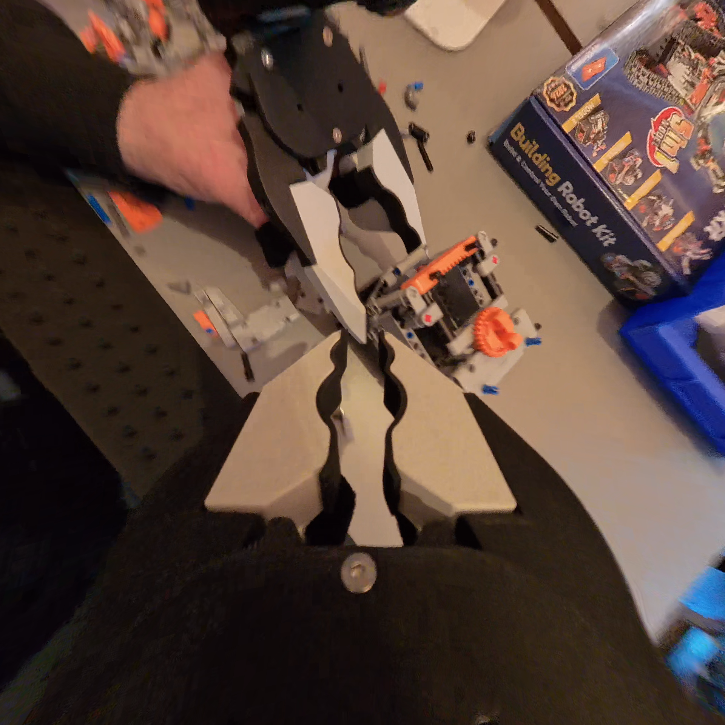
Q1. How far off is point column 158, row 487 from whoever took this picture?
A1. 6.6 centimetres

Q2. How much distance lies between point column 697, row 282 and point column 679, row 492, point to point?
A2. 21.3 centimetres

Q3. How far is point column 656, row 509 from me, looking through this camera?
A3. 31.0 centimetres

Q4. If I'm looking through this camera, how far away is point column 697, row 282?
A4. 27.1 centimetres

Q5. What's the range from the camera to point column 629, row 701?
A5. 3.8 centimetres

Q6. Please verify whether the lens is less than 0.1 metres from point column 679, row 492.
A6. no

